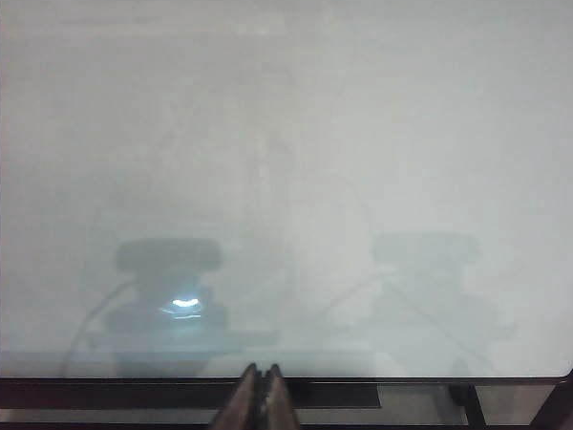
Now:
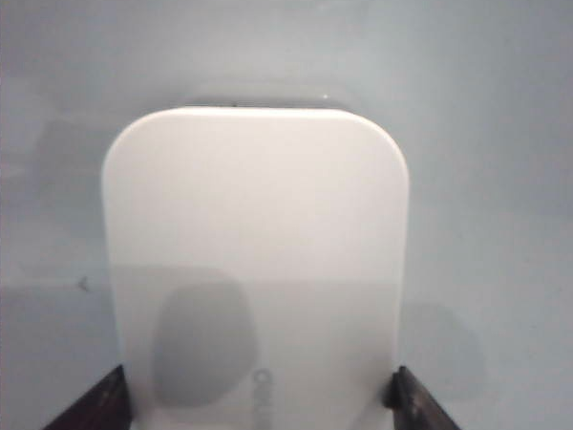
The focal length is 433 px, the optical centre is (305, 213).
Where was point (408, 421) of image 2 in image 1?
on the gripper
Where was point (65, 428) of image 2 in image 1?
on the gripper
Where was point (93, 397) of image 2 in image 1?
on the gripper
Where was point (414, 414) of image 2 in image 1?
on the gripper
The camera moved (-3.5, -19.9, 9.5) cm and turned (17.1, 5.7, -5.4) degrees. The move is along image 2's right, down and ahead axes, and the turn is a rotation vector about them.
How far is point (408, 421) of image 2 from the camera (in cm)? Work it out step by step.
Match in image 1: it moves with the camera, so can't triangulate
Depth by eye ≈ 9.6 cm
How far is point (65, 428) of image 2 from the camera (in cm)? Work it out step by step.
Match in image 1: it moves with the camera, so can't triangulate
Depth by eye ≈ 7.8 cm
